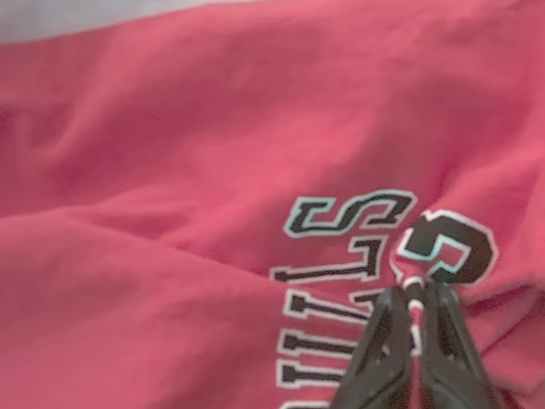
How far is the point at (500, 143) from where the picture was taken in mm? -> Approximately 99 mm
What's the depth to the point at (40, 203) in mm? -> Approximately 130 mm
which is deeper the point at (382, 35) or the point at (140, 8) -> The point at (140, 8)
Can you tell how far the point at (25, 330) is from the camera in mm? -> Approximately 115 mm
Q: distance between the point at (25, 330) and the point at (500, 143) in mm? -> Approximately 108 mm
